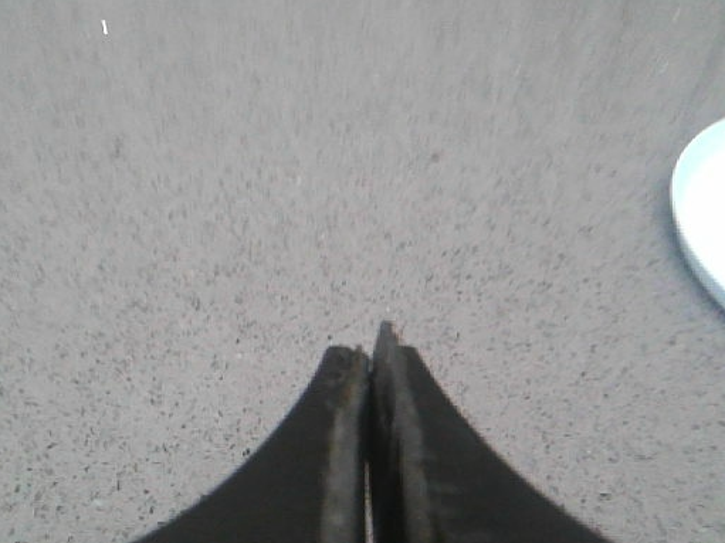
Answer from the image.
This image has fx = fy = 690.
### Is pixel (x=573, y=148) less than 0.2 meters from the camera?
no

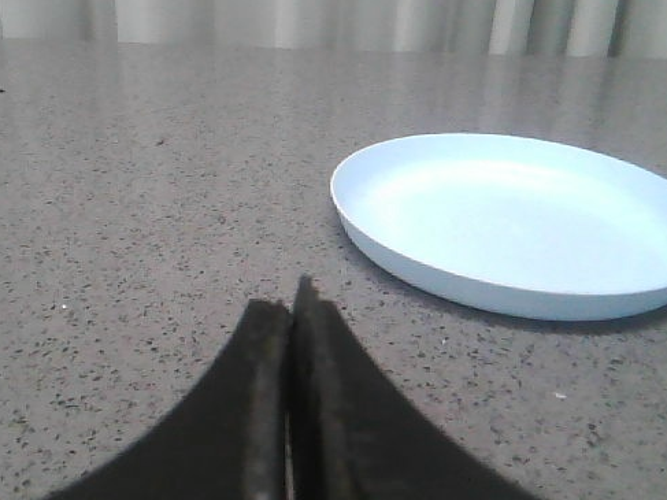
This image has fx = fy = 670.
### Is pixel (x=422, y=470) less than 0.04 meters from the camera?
no

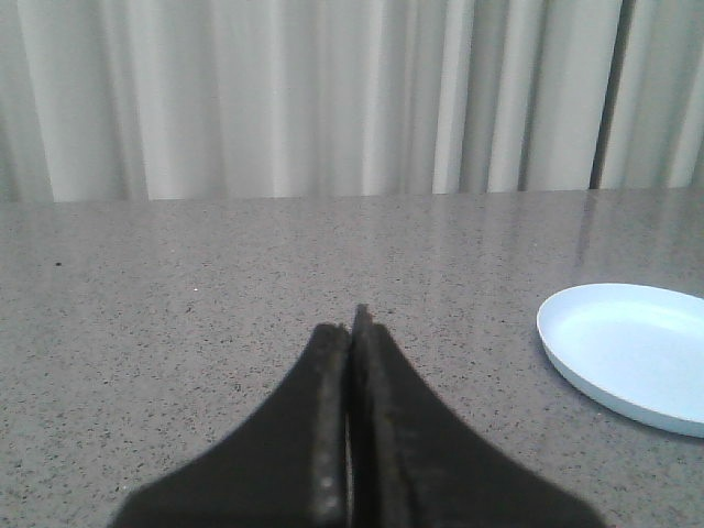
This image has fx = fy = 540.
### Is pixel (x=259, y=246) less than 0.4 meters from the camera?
no

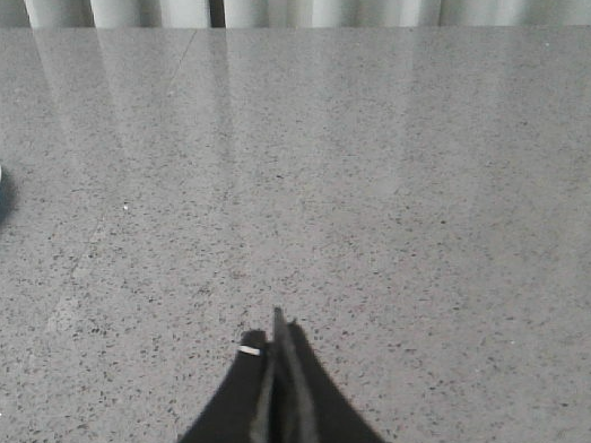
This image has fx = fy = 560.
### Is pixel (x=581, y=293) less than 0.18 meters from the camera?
no

